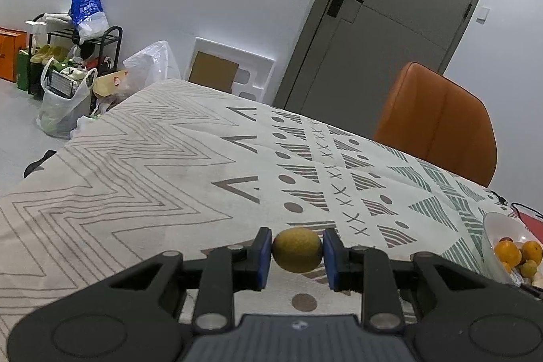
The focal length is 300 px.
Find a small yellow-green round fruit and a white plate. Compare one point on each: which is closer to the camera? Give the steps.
Small yellow-green round fruit: pixel (298, 253), depth ≈ 12.6 cm
White plate: pixel (499, 226), depth ≈ 35.3 cm
Depths: 12.6 < 35.3
Closer to the camera: small yellow-green round fruit
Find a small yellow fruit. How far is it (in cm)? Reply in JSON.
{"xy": [528, 269], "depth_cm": 30.1}
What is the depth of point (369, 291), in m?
0.07
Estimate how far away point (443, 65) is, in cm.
160.6
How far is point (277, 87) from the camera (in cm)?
163.2
